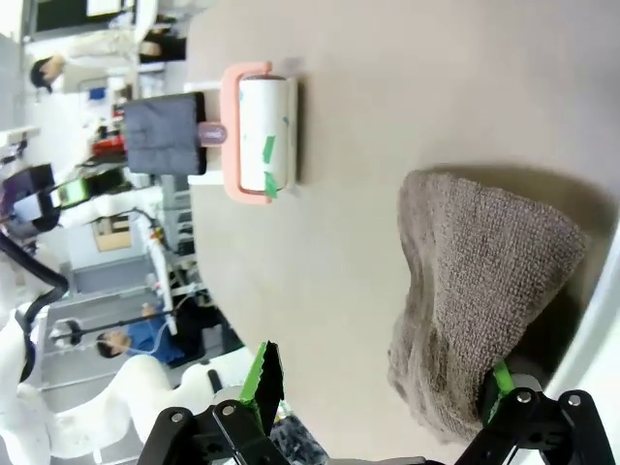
What depth would a depth sensor at the camera report for the spot at pixel column 34, row 409?
Options: 51.4 cm | 73.3 cm
51.4 cm
How far away does the spot at pixel column 369, row 354 sit from the point where this was shot?
Options: 45.7 cm | 19.9 cm | 13.1 cm | 30.1 cm
30.1 cm
Answer this for the image: the spot at pixel column 459, row 267 closer to the camera than the spot at pixel column 367, row 391?
Options: No | Yes
Yes
Checking: how far is the spot at pixel column 66, row 440 from my camera right now?
Options: 32.5 cm | 83.4 cm | 52.1 cm
52.1 cm
